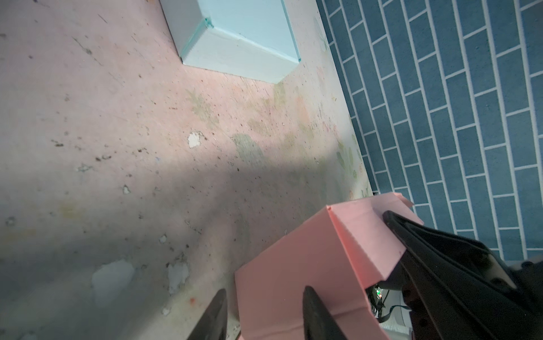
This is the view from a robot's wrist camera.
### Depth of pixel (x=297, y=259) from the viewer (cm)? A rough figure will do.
11

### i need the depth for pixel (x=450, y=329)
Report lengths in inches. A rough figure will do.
4

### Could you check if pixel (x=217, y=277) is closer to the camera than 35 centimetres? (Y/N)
Y.

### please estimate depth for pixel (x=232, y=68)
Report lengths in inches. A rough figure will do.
8

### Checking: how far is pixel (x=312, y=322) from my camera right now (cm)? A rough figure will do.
7

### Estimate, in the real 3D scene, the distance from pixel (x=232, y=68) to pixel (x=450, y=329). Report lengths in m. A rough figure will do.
0.25

